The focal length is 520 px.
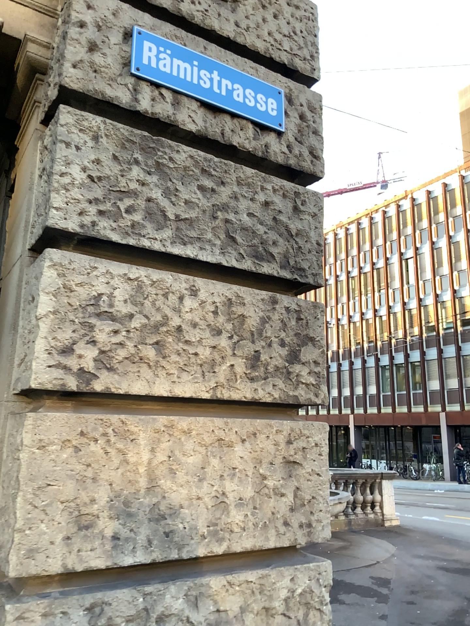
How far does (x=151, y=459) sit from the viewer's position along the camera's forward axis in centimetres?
167

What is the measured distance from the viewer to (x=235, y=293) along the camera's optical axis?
77.9 inches

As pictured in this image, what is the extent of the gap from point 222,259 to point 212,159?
414 millimetres

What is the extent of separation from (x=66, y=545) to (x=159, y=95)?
1561 millimetres

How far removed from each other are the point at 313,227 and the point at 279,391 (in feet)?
2.41

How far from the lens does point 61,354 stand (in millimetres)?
1577

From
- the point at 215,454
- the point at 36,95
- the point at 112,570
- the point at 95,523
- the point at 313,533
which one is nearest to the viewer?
the point at 95,523

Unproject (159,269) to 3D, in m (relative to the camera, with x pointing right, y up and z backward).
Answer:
(-0.27, 0.13, -1.86)

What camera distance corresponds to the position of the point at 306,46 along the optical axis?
242 cm

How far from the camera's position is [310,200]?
2281mm

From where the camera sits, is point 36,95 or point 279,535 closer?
point 279,535

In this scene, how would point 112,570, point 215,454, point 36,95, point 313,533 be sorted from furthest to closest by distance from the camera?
point 36,95 → point 313,533 → point 215,454 → point 112,570

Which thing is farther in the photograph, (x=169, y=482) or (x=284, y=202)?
(x=284, y=202)

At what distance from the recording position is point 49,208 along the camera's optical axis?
64.9 inches

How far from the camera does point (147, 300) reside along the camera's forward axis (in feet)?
5.81

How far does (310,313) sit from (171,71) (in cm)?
109

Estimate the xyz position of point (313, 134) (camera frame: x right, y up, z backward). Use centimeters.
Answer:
(35, 77, -232)

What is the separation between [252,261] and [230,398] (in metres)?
0.54

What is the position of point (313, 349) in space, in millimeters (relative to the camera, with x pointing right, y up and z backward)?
(322, -176, -2104)

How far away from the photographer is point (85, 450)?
157 cm

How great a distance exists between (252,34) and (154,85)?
63cm

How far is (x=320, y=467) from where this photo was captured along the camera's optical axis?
2008mm

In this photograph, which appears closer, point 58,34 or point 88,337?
point 88,337
